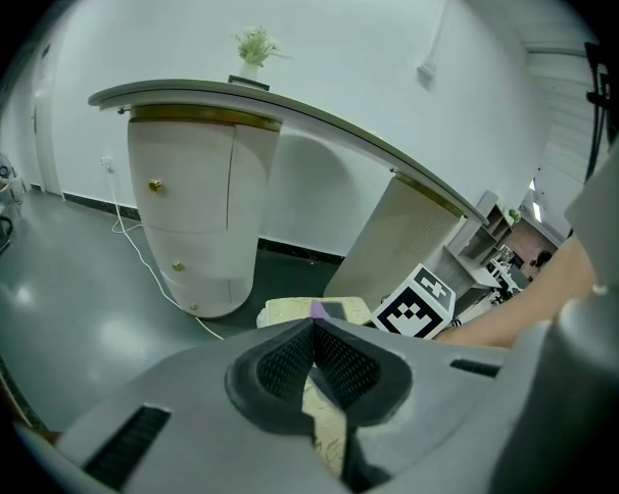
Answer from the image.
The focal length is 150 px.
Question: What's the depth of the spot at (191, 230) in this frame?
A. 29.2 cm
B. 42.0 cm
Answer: A.

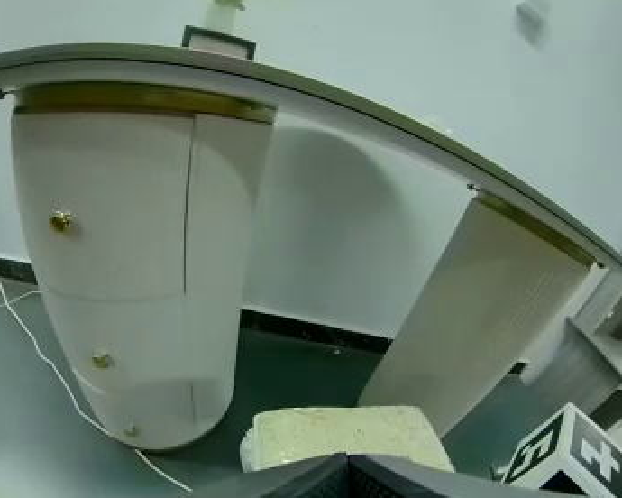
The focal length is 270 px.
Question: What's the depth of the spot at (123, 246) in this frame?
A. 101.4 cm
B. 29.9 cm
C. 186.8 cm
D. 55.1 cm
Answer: B.

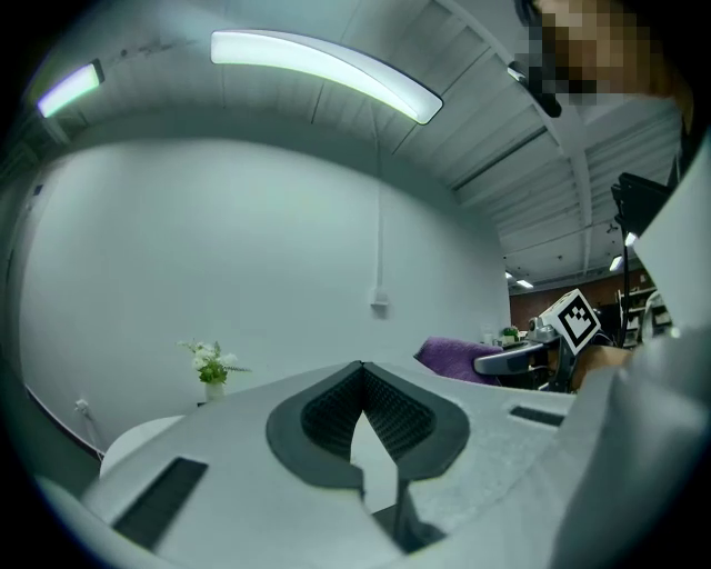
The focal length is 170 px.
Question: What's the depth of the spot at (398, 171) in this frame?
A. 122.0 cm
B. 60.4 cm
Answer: A.

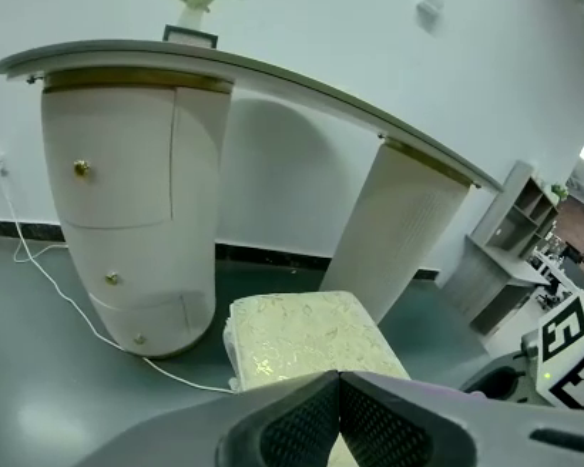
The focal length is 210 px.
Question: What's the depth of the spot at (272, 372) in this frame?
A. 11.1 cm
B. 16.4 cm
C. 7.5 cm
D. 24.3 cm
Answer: D.

